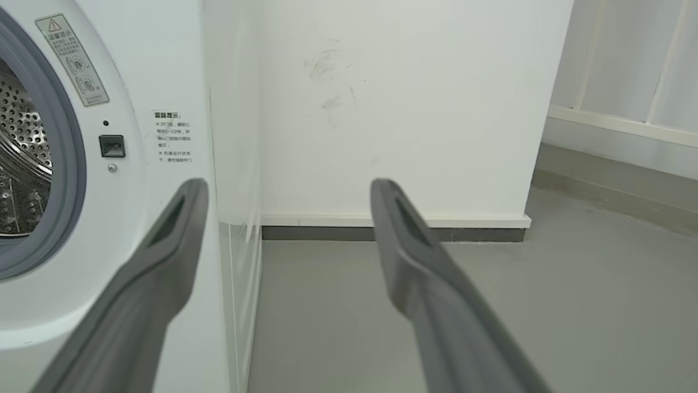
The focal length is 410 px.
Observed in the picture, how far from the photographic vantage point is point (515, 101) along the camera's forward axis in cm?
104.1

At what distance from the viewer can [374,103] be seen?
3.274 feet

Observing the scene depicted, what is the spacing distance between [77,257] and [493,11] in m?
0.94

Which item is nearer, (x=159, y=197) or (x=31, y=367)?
(x=159, y=197)

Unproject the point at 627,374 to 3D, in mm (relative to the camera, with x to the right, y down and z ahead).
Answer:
(495, 317, 826)

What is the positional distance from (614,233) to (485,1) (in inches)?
31.38

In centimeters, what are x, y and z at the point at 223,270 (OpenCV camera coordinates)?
(-13.2, 7.8, 42.7)

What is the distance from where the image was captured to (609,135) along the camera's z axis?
1.64m

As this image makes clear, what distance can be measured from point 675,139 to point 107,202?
1.76 meters

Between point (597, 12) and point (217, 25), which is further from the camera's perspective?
point (597, 12)

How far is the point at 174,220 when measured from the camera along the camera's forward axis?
0.299 ft

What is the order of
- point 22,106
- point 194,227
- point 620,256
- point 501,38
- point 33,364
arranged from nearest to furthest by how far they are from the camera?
point 194,227 → point 33,364 → point 22,106 → point 501,38 → point 620,256

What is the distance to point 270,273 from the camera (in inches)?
39.46

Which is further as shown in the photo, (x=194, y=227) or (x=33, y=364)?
(x=33, y=364)

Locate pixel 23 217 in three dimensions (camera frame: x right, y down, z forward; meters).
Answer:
(-0.542, 0.039, 0.615)

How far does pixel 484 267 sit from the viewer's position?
1.12 m

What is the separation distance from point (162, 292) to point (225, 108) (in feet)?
1.19

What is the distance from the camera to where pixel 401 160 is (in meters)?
1.07

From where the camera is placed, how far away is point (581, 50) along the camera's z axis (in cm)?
154.4

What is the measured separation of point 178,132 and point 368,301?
0.69m

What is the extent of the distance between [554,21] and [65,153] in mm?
1012

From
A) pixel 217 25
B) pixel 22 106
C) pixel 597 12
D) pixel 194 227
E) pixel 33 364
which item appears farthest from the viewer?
pixel 597 12

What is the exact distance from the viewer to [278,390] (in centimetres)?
71.8
